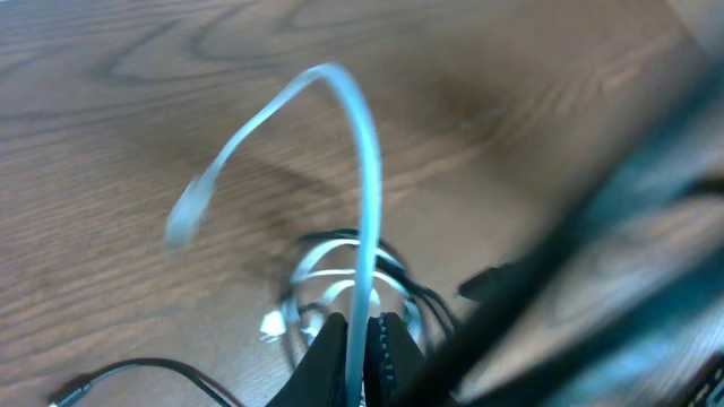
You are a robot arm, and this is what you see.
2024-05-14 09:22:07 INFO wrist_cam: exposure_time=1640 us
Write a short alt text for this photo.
A pale blue cable arches above a dark wood-grain surface, with black cables lying around it.
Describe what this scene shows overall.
The view looks down on a brown wood-grain surface with several cables on or above it. A light blue cable bends over in the foreground, with looped black and pale cables behind it. Large, dark, out-of-focus shapes cross the right side of the view.
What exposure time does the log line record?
1640 us
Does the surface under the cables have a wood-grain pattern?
Yes, it does.
dist the point at [477, 51] to the point at [496, 383]? I need it in inches.
roughly 16.6 inches
